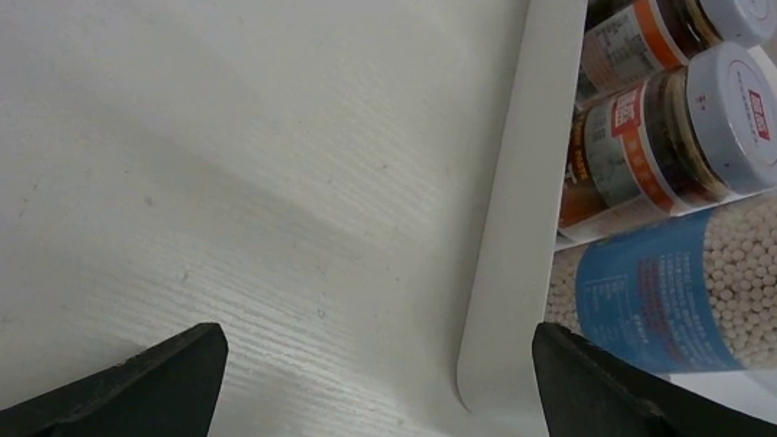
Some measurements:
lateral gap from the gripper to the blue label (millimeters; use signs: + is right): +92
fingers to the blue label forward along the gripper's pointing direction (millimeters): 40
